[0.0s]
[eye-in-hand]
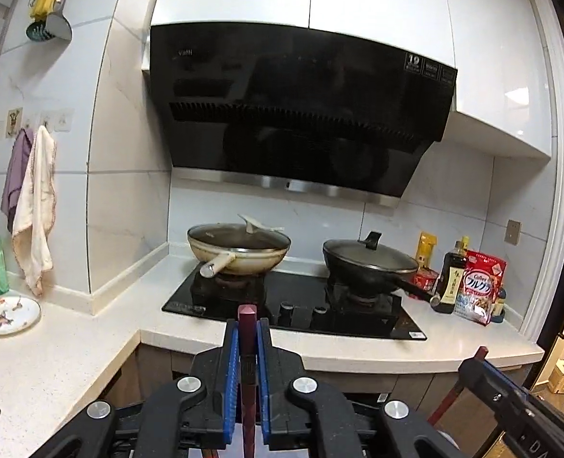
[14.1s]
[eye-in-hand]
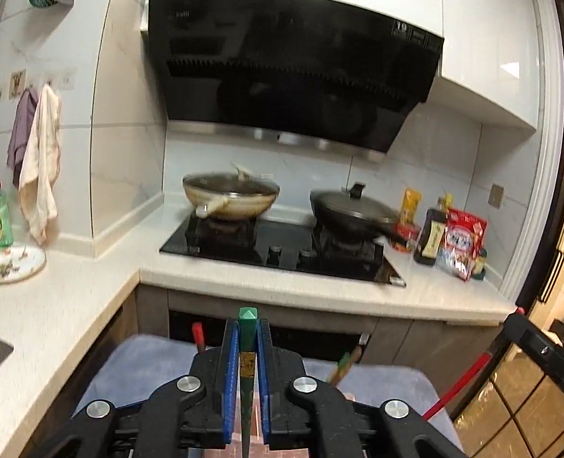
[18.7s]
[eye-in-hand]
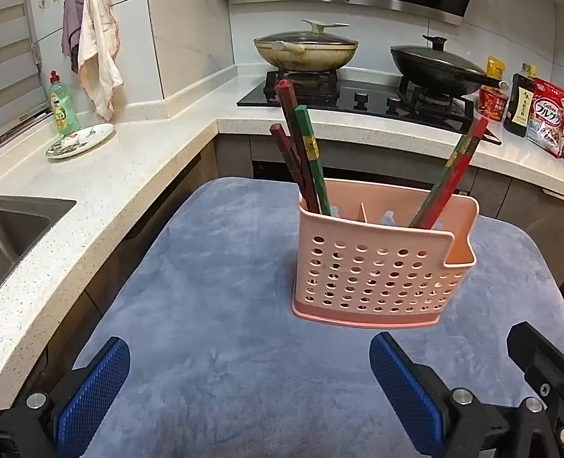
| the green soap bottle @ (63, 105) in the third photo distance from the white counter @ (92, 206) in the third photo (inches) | 21.7 |
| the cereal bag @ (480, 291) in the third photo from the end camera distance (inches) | 35.9 |
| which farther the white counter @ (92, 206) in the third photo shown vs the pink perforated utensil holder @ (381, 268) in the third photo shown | white counter |
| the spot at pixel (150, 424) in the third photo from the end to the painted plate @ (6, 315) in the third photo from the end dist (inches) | 30.5 |
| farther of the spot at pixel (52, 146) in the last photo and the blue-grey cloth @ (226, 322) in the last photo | spot at pixel (52, 146) in the last photo |
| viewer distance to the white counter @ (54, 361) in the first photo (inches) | 16.2 |
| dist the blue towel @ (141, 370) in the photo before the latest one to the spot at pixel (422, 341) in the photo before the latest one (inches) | 32.0 |
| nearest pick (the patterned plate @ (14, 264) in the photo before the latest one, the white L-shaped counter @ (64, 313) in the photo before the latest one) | white L-shaped counter |
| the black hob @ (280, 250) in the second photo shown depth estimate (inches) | 34.1 |
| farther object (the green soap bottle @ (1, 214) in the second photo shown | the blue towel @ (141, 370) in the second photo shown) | green soap bottle |
